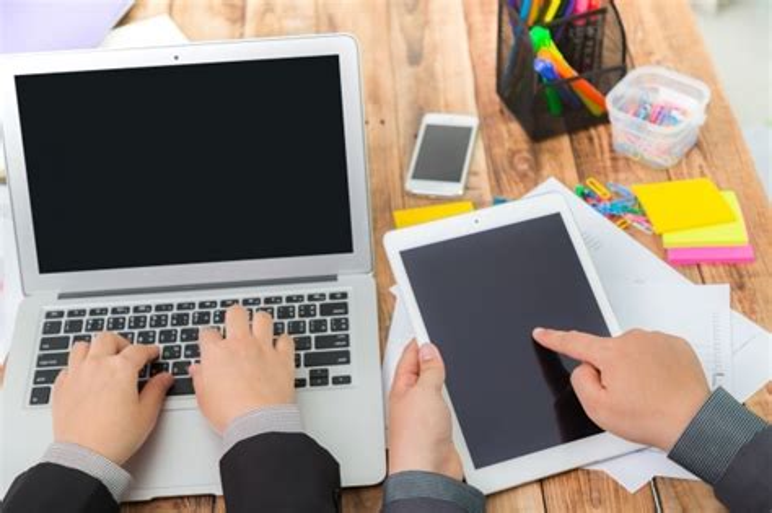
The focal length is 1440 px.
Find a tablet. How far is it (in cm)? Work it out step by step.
Position in the image: (495, 328)
Edge pixels: (479, 210), (538, 477)
Size in pixels = sqrt((538 - 479)^2 + (477 - 210)^2) = 273 px
Physical size ≈ 23.7 cm
Depth = focal length * physical size / size in pixels = 1440 * 23.7 / 273 = 125.0 cm
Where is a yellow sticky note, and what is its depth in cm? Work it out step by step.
Position in the image: (683, 204)
Edge pixels: (639, 201), (730, 209)
Size in pixels = sqrt((730 - 639)^2 + (209 - 201)^2) = 91 px
Physical size ≈ 8.6 cm
Depth = focal length * physical size / size in pixels = 1440 * 8.6 / 91 = 136.1 cm
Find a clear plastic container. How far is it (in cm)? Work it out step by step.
Position in the image: (657, 114)
Edge pixels: (619, 152), (694, 78)
Size in pixels = sqrt((694 - 619)^2 + (152 - 78)^2) = 105 px
Physical size ≈ 10.2 cm
Depth = focal length * physical size / size in pixels = 1440 * 10.2 / 105 = 139.9 cm
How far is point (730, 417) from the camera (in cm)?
118.0
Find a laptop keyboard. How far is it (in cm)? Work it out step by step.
Position in the image: (183, 336)
Edge pixels: (39, 342), (349, 329)
Size in pixels = sqrt((349 - 39)^2 + (342 - 329)^2) = 310 px
Physical size ≈ 27.5 cm
Depth = focal length * physical size / size in pixels = 1440 * 27.5 / 310 = 127.7 cm
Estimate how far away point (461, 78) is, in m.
1.496
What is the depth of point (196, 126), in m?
1.268
